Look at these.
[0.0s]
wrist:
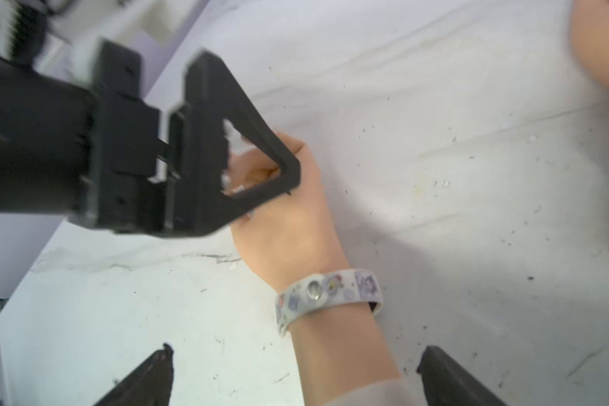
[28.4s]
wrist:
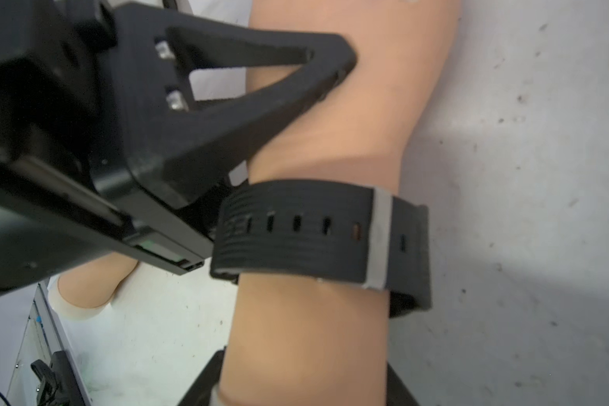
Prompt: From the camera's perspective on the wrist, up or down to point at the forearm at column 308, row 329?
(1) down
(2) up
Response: 2

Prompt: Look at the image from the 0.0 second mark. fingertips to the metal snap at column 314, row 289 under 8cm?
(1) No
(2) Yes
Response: 2

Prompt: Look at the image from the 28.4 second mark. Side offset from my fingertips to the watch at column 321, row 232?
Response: 0.6cm right.

